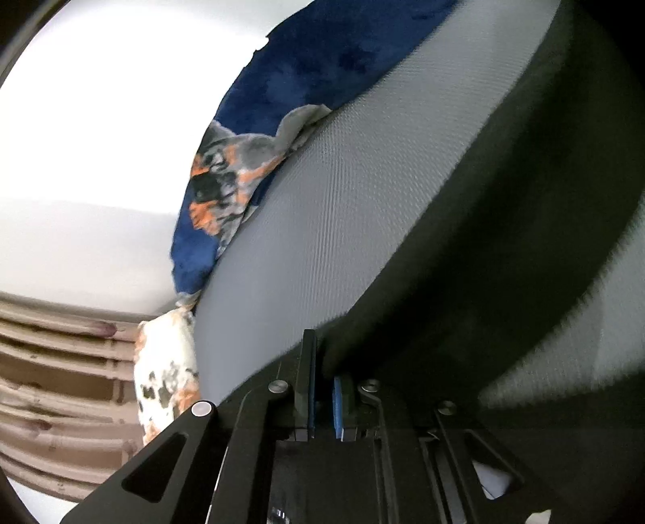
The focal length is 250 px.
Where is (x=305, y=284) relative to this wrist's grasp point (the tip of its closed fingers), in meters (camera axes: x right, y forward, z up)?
(-0.018, 0.140, 0.024)

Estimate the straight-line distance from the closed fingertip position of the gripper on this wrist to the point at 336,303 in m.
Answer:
0.101

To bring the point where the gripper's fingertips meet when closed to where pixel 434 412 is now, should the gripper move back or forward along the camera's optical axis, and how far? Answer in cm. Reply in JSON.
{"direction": "back", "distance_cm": 6.6}

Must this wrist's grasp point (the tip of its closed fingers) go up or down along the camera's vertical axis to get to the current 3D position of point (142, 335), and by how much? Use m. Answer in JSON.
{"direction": "down", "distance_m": 0.195}

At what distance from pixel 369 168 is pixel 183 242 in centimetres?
39.0

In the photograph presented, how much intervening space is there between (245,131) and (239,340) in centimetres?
32.1

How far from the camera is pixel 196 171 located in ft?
1.067

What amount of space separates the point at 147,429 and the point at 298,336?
0.821 metres

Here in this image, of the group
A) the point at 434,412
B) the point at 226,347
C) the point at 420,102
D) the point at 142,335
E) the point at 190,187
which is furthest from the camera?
the point at 142,335

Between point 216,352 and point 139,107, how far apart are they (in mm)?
502

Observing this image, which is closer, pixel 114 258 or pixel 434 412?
pixel 434 412

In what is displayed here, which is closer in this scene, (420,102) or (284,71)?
(420,102)

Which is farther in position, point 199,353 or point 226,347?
point 199,353

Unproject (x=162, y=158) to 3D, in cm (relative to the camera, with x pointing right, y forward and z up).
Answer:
(-28.2, 34.1, 20.5)

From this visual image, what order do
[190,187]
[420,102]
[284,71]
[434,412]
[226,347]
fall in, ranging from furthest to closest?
[226,347]
[190,187]
[284,71]
[420,102]
[434,412]

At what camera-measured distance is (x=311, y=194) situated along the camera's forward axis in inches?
10.94

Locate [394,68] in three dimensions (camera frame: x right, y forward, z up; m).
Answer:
(0.079, 0.190, 0.220)

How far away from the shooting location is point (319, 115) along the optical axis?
0.253m

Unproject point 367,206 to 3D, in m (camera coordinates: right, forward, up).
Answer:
(0.041, 0.212, 0.059)

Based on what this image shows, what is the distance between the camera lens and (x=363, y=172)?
8.61 inches

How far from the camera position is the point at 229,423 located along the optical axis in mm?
63

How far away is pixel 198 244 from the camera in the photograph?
436mm

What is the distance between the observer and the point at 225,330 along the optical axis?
17.80 inches

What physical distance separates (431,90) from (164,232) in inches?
23.74

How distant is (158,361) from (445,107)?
91.7cm

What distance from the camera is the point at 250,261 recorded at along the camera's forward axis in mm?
387

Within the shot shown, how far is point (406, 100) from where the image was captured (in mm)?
181
